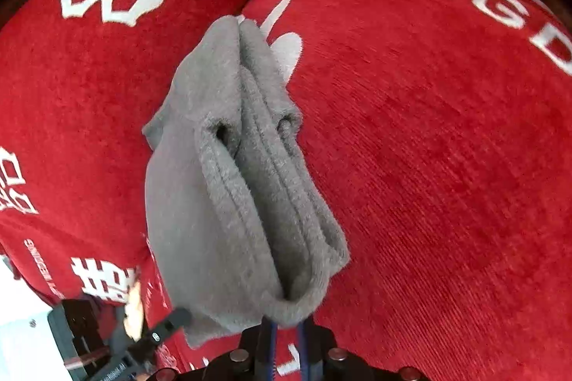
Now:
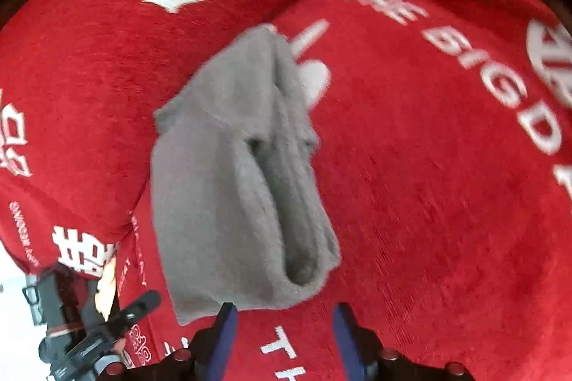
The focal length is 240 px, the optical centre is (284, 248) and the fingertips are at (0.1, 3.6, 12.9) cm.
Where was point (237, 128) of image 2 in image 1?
[202, 119]
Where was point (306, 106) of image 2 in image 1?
[284, 82]
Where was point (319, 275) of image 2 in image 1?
[316, 282]
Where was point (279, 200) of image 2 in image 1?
[258, 192]
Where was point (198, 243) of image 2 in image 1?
[191, 259]
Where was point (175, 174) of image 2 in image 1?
[165, 188]
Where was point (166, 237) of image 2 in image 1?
[164, 256]
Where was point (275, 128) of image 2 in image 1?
[244, 109]
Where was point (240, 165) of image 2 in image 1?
[207, 159]
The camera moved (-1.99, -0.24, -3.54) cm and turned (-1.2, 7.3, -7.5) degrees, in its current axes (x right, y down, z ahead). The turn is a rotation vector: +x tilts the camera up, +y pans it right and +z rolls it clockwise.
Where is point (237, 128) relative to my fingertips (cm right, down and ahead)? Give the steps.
Same point in image 1: (202, 119)
Lens distortion: too large to triangulate
Depth ≈ 15.7 cm
Right of the camera ≈ -3.4 cm
Down from the camera ≈ -8.7 cm
Offset = (right, down, depth) − fingertips = (-3.4, -8.7, 15.7) − (0.1, 3.6, 12.9) = (-3.5, -12.3, 2.8) cm
Would closing now pinch that exact spot? no
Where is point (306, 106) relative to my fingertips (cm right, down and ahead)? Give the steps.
Same point in image 1: (284, 82)
Lens distortion: too large to triangulate
Depth ≈ 16.8 cm
Right of the camera ≈ 1.8 cm
Down from the camera ≈ -11.4 cm
Offset = (right, down, depth) − fingertips = (1.8, -11.4, 16.8) − (0.1, 3.6, 12.9) = (1.7, -15.0, 3.9) cm
Would closing now pinch that exact spot? no
